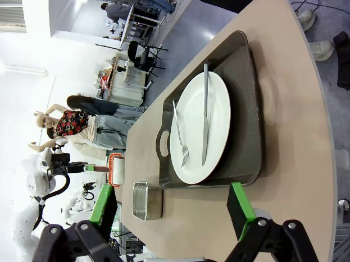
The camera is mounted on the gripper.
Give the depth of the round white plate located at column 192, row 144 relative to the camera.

47.5 centimeters

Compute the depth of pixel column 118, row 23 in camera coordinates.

436.8 centimeters

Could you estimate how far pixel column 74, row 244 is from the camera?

8.3 centimeters

